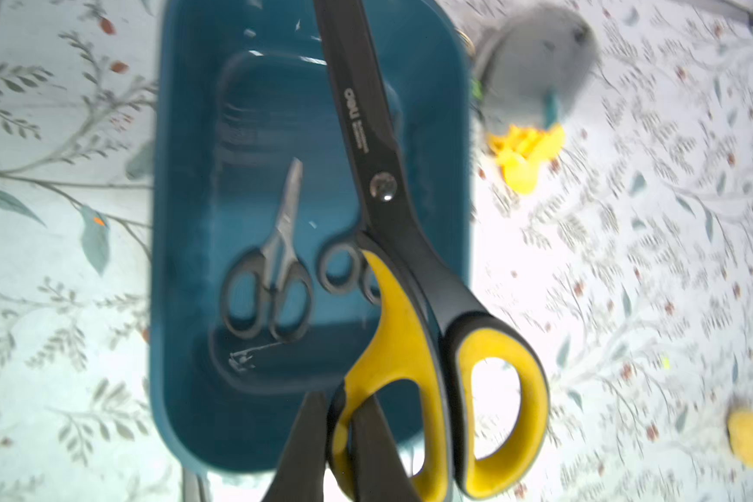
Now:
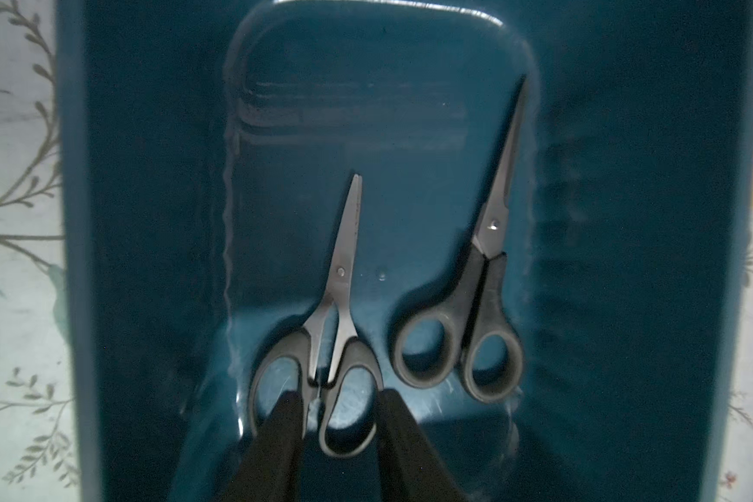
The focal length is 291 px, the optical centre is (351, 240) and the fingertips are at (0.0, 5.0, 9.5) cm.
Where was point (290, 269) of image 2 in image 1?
[250, 219]
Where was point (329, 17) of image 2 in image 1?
[280, 65]
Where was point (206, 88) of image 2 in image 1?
[209, 98]
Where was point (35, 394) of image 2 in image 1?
[60, 298]
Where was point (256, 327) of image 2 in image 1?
[227, 254]
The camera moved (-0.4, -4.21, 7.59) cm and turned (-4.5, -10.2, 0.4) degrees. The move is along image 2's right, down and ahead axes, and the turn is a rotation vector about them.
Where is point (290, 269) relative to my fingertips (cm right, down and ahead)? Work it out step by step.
Match in image 1: (250, 219)
Lens distortion: small
Corrected for the turn = (250, 219) rotated by (4.5, 10.2, -0.4) degrees = (304, 198)
Shift in y = 198 - 269 = -71 px
Pixels from centre = 198 - 240 = -42 px
Depth = (focal length * move down - pixels from centre * move ahead) / shift = (291 * (-4.21) - (-42) * 7.59) / (-71) = (-1225.11 - (-318.78)) / (-71) = -906.33 / (-71) = 12.8 cm
Right of the camera = (x - centre x) * depth / focal length = (290 - 351) * 12.8 / 291 = -2.7 cm
Down from the camera = (y - centre y) * depth / focal length = (269 - 240) * 12.8 / 291 = 1.3 cm
Offset = (right, down, depth) - fingertips = (-2.7, 1.3, 12.8) - (0.0, 5.0, 9.5) = (-2.7, -3.7, 3.3) cm
Between the fingers? no
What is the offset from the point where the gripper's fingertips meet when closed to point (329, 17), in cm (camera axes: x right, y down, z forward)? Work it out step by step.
Match in image 1: (280, 65)
Lens distortion: small, but non-square pixels can throw off triangulation
Depth by eye: about 11.5 cm
Right of the camera: about -0.8 cm
Down from the camera: about -8.3 cm
Offset = (right, down, depth) - fingertips = (-0.8, -8.3, 11.5) - (0.0, 5.0, 9.5) = (-0.8, -13.3, 2.0) cm
Between the fingers? no
